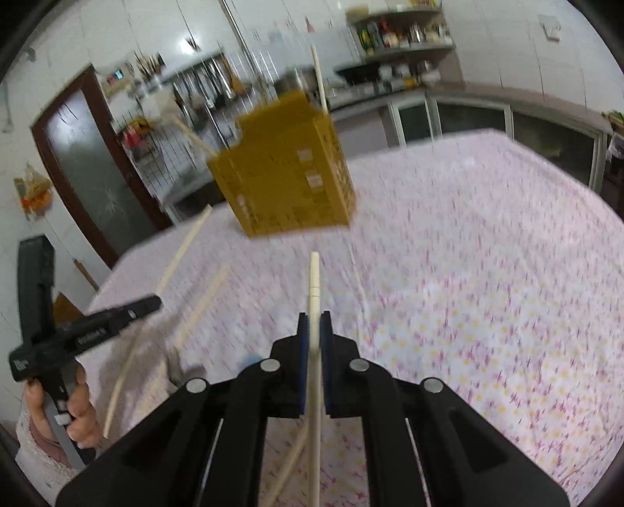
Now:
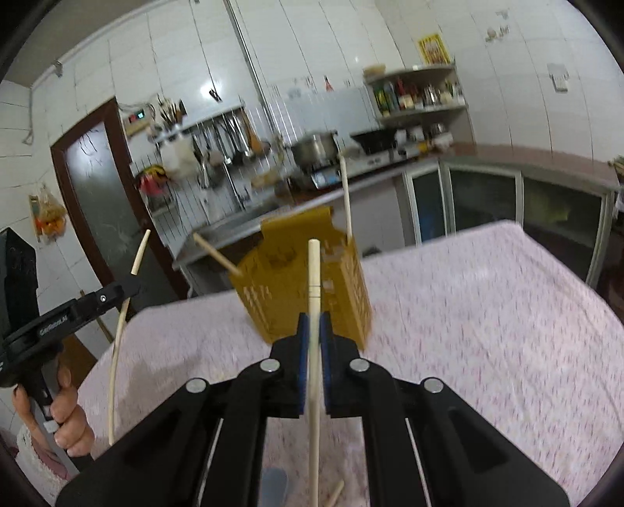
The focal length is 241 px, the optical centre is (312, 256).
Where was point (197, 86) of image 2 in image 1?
[174, 40]
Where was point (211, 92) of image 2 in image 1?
[189, 42]
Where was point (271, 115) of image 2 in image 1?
[252, 59]
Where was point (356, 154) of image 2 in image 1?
[340, 89]
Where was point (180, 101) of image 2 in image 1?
[158, 55]
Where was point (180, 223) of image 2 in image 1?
[166, 171]
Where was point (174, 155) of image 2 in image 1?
[155, 105]
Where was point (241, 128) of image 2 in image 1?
[222, 72]
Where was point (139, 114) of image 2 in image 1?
[117, 73]
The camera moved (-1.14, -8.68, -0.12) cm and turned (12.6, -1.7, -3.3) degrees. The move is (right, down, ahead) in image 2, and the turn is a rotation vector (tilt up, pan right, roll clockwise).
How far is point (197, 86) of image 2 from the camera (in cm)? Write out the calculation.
Same point in image 1: (174, 40)
Lens distortion: too large to triangulate
Estimated depth ≈ 110.6 cm
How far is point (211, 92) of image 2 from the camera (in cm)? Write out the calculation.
Same point in image 1: (189, 42)
Lens distortion: too large to triangulate
Estimated depth ≈ 115.1 cm
